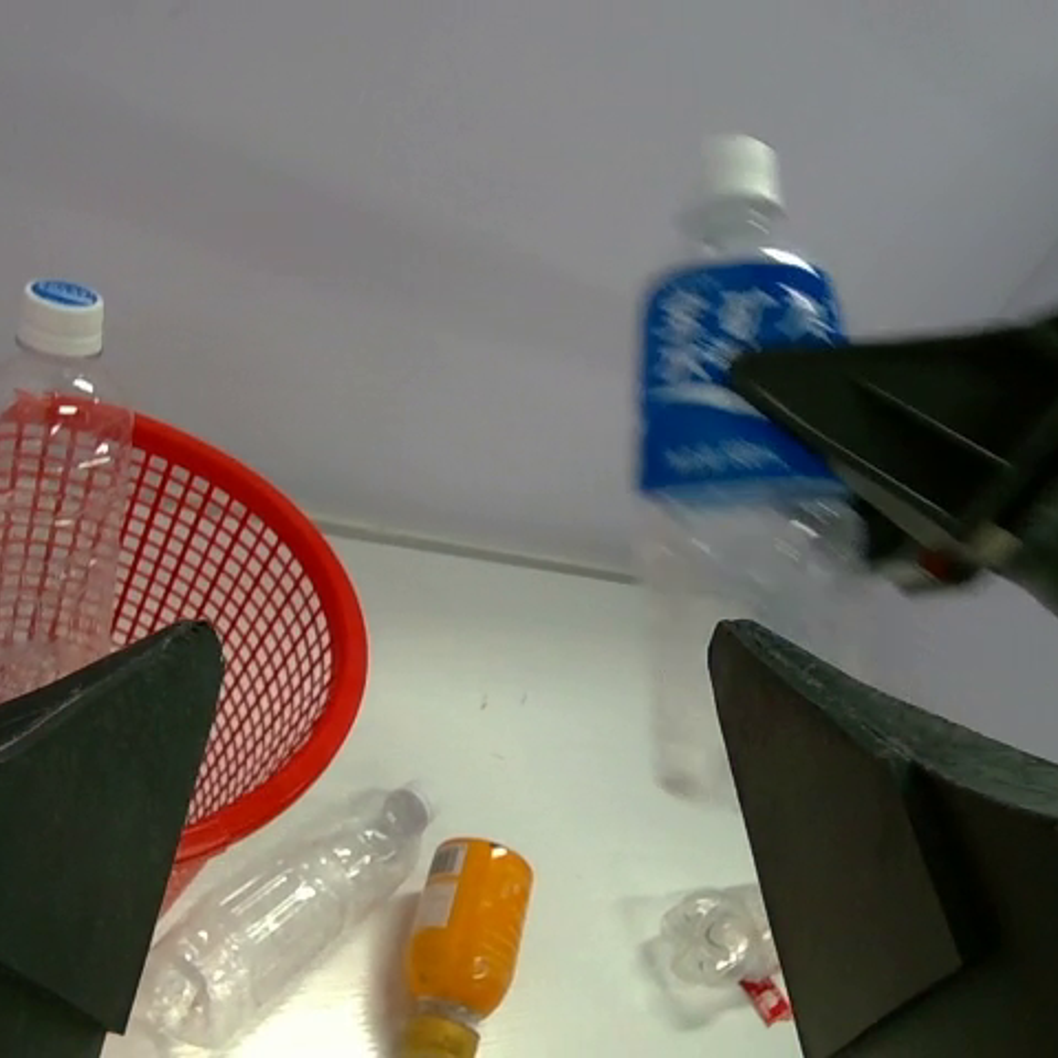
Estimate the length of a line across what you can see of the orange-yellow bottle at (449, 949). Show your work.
Actual size ≈ 6.1 cm
Edges: (409, 941), (514, 964)
Apparent size = √((514 - 409)² + (964 - 941)²) = 107 px
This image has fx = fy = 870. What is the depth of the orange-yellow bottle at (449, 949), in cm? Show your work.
Depth = focal length × actual size / apparent size = 870 × 6.1 / 107 = 49.6 cm
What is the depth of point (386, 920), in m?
0.52
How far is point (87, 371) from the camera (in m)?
0.36
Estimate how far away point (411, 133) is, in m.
0.62
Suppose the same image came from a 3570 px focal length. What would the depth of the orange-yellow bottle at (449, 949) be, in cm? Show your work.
Depth = focal length × actual size / apparent size = 3570 × 6.1 / 107 = 203.5 cm
